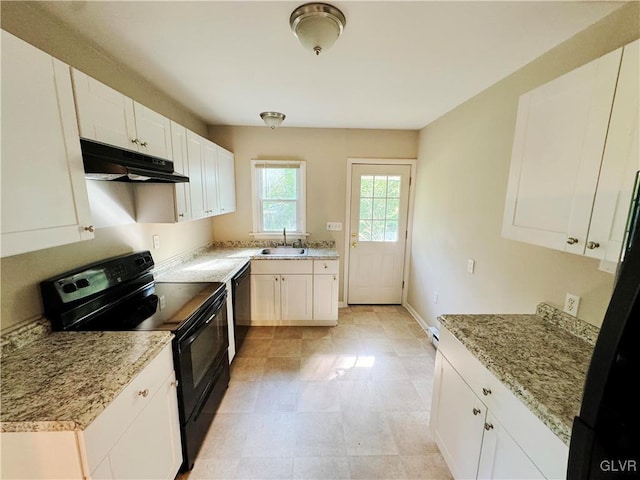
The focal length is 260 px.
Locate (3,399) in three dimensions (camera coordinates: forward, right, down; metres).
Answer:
(0.86, -1.05, 0.53)

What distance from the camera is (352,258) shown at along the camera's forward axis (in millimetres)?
3805

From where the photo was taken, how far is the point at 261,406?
2045mm

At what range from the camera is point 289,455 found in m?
1.66

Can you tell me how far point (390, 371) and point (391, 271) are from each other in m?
1.64

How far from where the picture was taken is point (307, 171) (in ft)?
11.8

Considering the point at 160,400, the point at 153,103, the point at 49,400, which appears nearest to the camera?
the point at 49,400

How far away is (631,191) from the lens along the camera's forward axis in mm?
865

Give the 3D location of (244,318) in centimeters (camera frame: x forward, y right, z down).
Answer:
(287, -83, 86)

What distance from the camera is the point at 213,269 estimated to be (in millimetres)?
2469

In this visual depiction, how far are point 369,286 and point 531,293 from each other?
231 centimetres

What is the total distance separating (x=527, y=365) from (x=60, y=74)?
230 centimetres

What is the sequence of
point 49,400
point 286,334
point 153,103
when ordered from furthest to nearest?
point 286,334
point 153,103
point 49,400

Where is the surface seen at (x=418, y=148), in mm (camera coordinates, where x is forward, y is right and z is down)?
(3580, 1349, -1253)

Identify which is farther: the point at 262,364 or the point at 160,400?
the point at 262,364

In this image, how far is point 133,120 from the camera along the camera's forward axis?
158 centimetres

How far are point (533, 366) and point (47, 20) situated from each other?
9.31 ft

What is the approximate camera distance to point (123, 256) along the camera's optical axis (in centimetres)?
183

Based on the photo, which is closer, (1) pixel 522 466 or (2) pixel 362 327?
(1) pixel 522 466

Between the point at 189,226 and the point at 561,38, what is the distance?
3331mm

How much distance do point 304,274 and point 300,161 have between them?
1527mm

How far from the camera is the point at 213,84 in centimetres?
212

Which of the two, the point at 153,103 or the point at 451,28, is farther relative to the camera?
the point at 153,103
